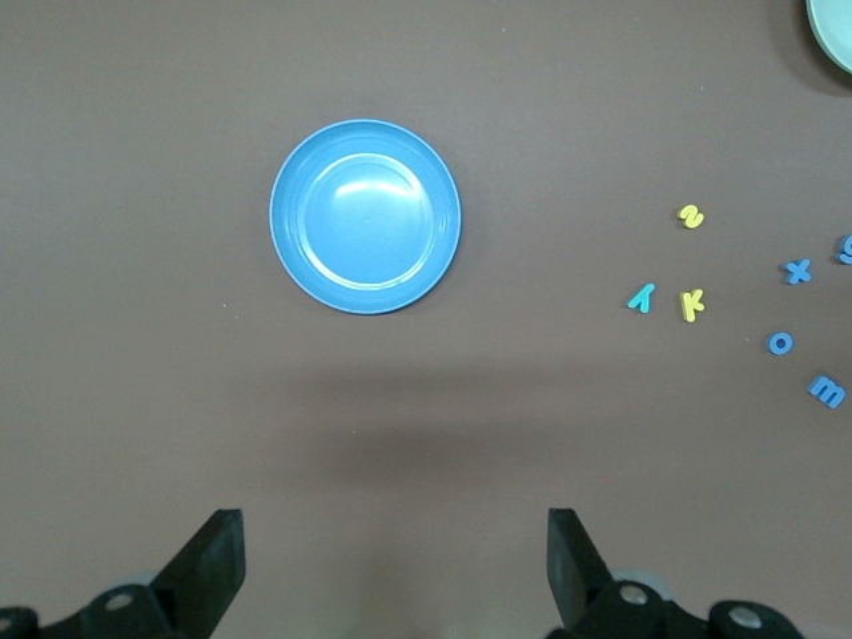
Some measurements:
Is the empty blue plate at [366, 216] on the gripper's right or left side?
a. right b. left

b

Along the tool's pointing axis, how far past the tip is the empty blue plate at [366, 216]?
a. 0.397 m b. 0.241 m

a

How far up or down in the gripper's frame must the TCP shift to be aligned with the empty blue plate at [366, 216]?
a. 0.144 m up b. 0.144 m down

a

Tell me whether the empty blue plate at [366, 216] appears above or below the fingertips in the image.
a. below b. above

b

